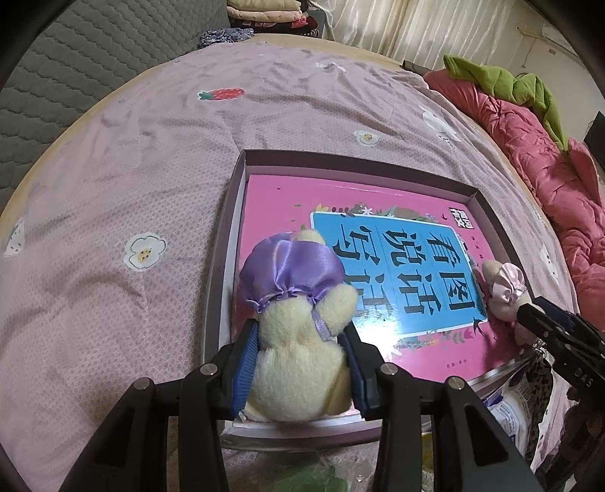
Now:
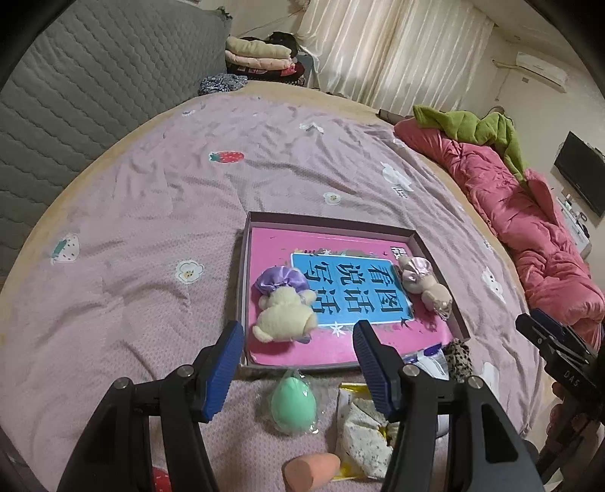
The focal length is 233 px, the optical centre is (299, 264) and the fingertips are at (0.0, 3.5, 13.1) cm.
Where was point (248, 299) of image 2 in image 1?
[237, 293]
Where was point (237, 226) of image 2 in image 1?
[227, 174]
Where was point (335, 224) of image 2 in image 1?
[376, 169]
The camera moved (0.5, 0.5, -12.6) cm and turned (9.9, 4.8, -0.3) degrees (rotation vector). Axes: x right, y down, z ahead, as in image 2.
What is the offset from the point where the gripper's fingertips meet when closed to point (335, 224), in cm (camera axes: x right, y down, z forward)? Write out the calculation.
In image 1: (376, 169)
Lens distortion: too large to triangulate
Depth by eye ≈ 36.7 cm
Right of the camera ≈ 5.8 cm
Down from the camera ≈ -6.5 cm
Offset = (right, down, depth) - fingertips = (5.8, -6.5, 36.7) - (0.0, 3.5, 13.1) = (5.8, -10.0, 23.6) cm
Would closing now pinch that exact spot? no
